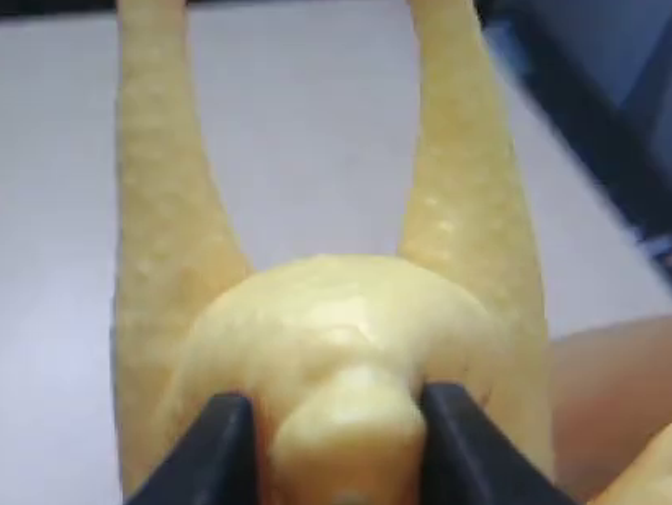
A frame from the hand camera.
> From where this photo was taken, how far away is the rubber chicken near (332, 350)? Use centimetres. Just the number.
11.4
> The rubber chicken near (332, 350) and the spot at pixel (582, 430): distance? Use centimetres. Just the number.
42.9
> Could you estimate how far the spot at pixel (604, 131) is from the camera? Use centimetres. Just the number.
108.4
> Estimate the distance between the camera and the spot at pixel (582, 430). Use centimetres. Just the number.
50.4
> Camera distance of the spot at pixel (640, 31)? Use centimetres. Just the number.
104.3
> Hey, which is nearer the camera, the spot at pixel (324, 424) or the spot at pixel (67, 58)?
spot at pixel (324, 424)
> Could you tell me how far apart the spot at pixel (604, 131) and the spot at pixel (17, 92) really are? Use centimetres. Just the number.
74.4
